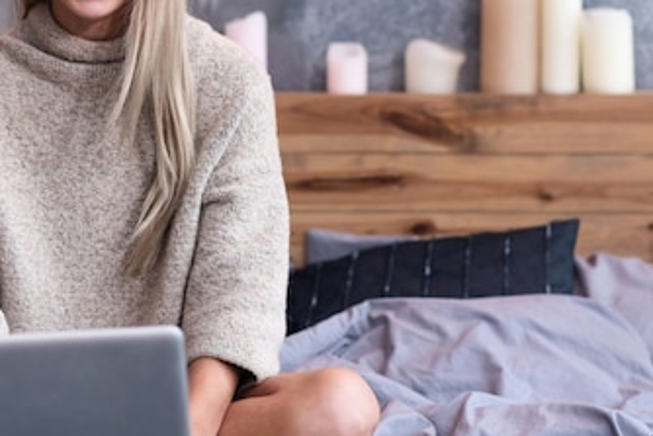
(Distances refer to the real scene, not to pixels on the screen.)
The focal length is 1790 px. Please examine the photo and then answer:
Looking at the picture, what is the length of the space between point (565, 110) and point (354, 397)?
1182mm

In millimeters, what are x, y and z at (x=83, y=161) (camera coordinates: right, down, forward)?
(-321, -75, 2347)

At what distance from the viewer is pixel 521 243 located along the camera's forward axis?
9.52ft

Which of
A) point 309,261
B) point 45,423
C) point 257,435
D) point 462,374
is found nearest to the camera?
point 45,423

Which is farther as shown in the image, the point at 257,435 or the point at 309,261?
the point at 309,261

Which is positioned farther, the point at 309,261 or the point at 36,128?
the point at 309,261

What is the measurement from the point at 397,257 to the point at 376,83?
0.49 metres

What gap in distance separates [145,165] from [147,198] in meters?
0.07

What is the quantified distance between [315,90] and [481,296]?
64cm

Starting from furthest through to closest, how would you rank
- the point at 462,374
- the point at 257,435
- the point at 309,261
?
the point at 309,261, the point at 462,374, the point at 257,435

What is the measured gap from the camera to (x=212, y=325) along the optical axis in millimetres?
2195

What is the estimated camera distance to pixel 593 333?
8.80 feet

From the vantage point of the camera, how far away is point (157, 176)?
91.3 inches

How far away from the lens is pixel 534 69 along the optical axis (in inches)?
125

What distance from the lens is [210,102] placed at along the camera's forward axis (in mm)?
2354

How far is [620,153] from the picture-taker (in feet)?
10.2

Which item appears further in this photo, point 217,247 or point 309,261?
point 309,261

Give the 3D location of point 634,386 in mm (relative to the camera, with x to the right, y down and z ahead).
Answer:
(445, 243, 2626)

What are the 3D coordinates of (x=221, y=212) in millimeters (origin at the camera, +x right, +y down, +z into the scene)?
(-134, -7, 2285)

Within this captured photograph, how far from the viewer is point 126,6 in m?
2.35

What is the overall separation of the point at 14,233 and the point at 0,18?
113 cm

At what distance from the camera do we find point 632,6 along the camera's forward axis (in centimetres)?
319

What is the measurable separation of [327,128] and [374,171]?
113mm
